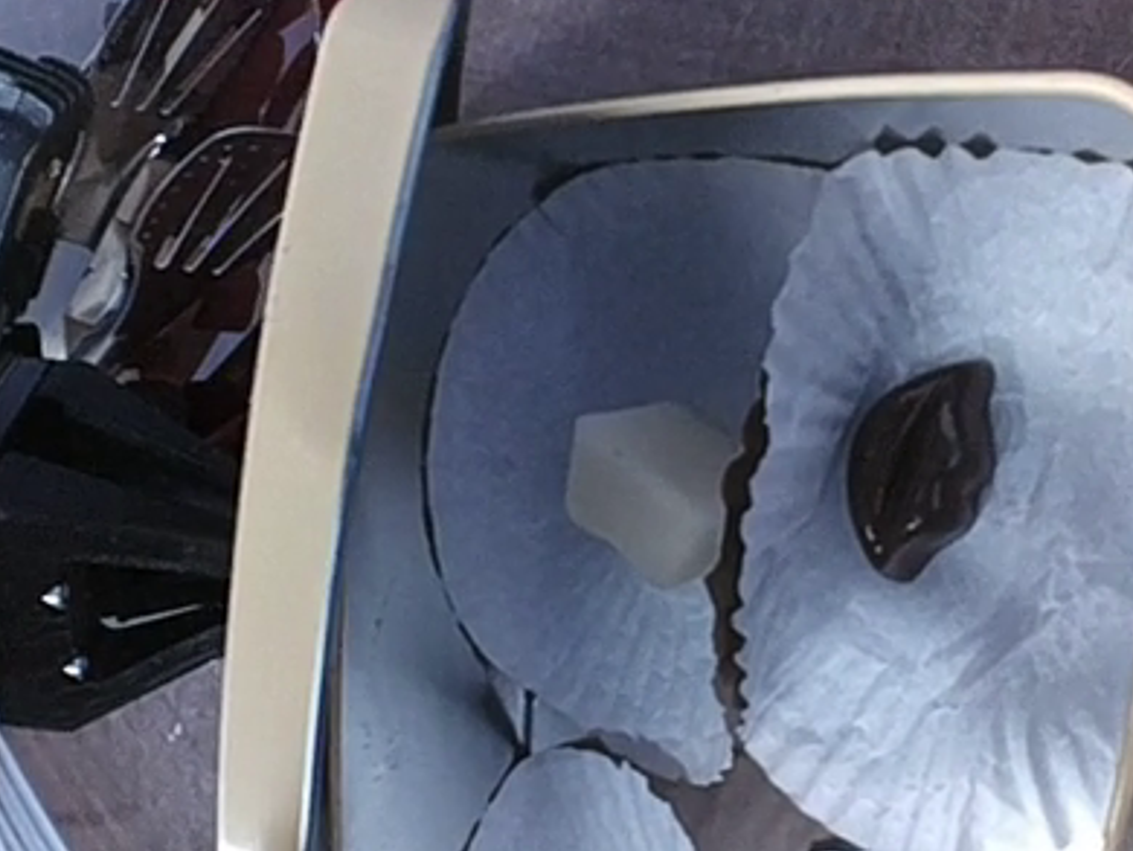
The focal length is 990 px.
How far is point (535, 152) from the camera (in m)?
0.153
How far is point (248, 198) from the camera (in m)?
0.212
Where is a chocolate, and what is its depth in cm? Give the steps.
Location: (922, 457)
Endpoints: (922, 376), (922, 570)
Size in the image = 570 - 376 = 194 px
Physical size ~ 2.6 cm
Depth = focal length * physical size / size in the image = 990 * 2.6 / 194 = 13.3 cm
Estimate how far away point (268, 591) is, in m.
0.095
